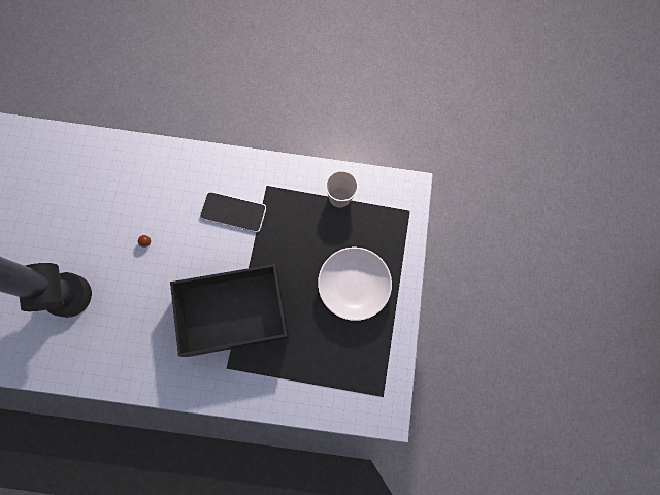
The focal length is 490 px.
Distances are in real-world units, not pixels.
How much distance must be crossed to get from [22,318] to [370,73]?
1531 mm

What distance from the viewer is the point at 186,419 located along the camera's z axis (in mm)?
1691

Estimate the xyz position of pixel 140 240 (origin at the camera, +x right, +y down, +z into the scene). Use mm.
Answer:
(-441, -16, 1145)

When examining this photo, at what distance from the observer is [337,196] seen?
1212mm

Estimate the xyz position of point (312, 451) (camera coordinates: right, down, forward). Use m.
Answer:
(-0.058, 0.697, 1.682)

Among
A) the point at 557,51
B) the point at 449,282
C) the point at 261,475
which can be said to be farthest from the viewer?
the point at 557,51

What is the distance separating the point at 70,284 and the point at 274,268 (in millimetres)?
458

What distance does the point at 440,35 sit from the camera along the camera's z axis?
2.08 meters

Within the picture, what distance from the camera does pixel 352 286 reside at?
116.1 cm

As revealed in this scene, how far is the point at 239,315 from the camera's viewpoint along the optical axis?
3.732 feet

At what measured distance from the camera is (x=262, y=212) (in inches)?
46.87

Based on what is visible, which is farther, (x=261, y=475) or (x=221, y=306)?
(x=261, y=475)

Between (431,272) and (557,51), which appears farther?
(557,51)

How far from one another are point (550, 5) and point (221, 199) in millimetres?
1800

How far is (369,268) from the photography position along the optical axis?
1.17m

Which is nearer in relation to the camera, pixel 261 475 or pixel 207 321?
pixel 207 321

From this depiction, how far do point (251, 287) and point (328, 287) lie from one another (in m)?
0.18

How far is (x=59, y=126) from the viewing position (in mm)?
1233

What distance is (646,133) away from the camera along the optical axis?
2007mm

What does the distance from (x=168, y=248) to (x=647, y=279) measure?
1.74 meters

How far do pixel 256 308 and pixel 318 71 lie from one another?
4.060 ft

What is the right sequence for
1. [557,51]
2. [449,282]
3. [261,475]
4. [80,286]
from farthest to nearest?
[557,51] > [449,282] > [261,475] > [80,286]

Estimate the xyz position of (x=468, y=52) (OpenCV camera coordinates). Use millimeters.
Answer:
(583, -822, 2065)
